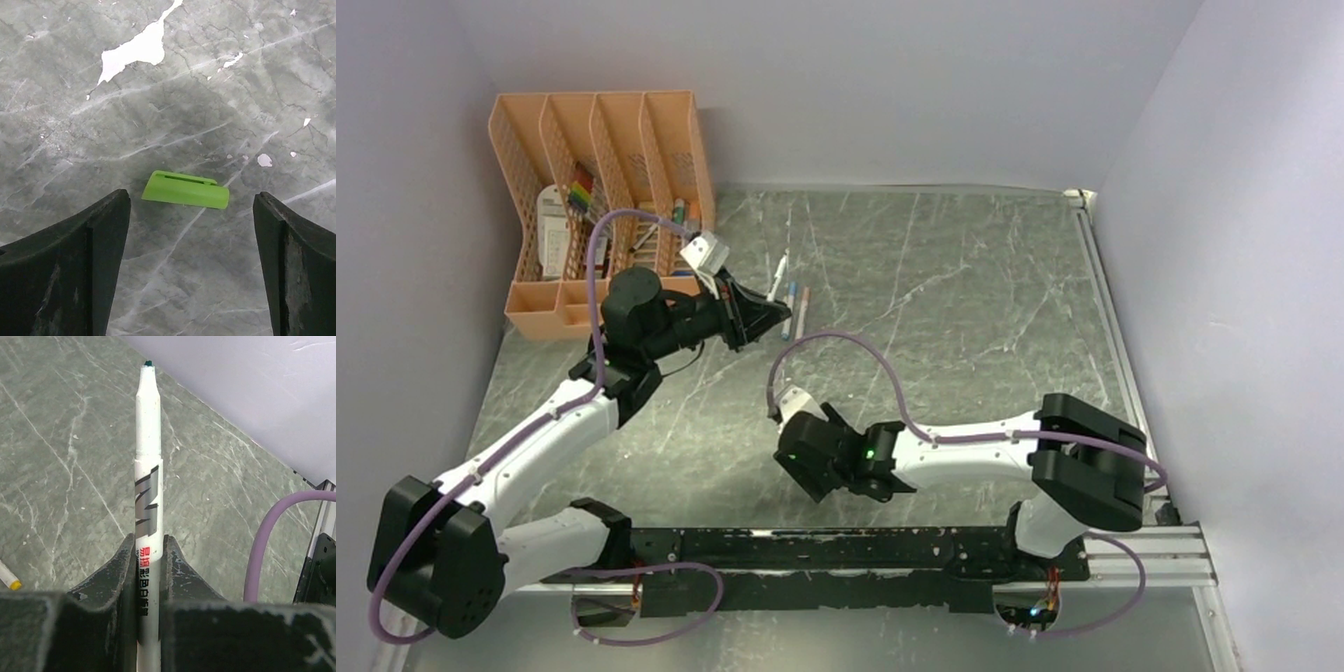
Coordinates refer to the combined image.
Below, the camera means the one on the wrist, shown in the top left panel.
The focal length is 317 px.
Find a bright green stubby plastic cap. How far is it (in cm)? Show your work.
Pixel: (185, 190)
Edges: (146, 184), (229, 194)
Size in pixels = √((229 - 146)² + (194 - 184)²) = 84 px
Actual size ≈ 4.1 cm
Depth = focal length · actual size / size in pixels = 317 · 4.1 / 84 = 15.5 cm
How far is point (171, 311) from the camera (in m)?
0.179
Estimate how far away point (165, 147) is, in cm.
15.6
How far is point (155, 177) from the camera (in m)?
0.152
